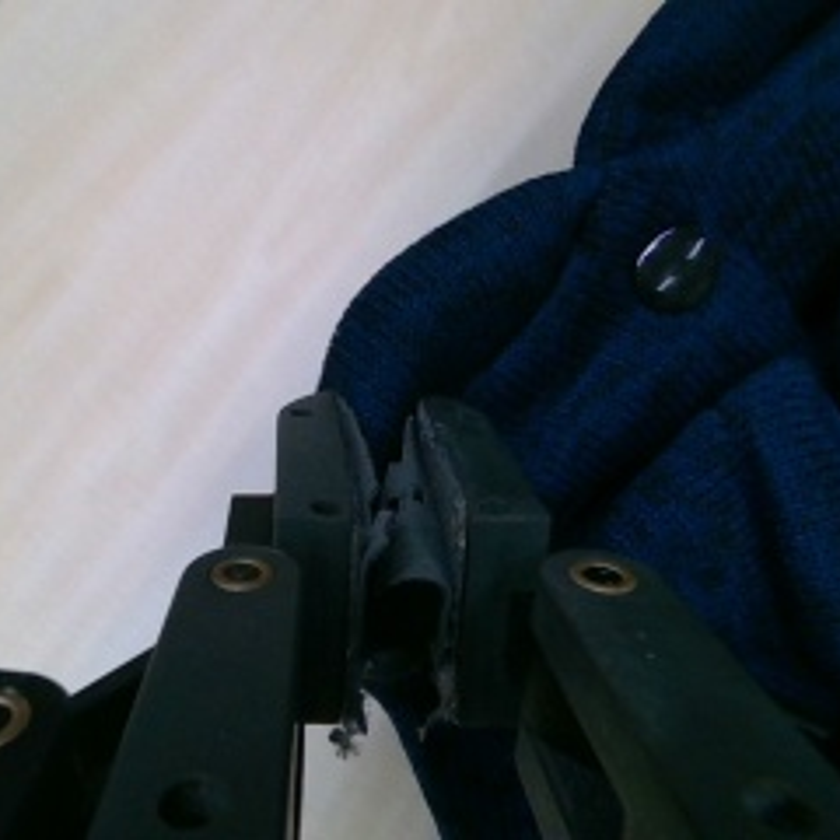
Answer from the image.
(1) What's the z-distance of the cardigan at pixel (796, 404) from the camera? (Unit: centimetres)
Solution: Maybe 10 centimetres.
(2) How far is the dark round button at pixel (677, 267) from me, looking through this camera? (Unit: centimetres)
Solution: About 10 centimetres from the camera.
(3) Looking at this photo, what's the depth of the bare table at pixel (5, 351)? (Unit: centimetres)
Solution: Estimated at 23 centimetres.
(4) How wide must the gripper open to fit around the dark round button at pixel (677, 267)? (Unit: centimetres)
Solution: Roughly 1 centimetre.
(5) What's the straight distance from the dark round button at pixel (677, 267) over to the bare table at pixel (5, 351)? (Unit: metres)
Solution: ~0.19 metres
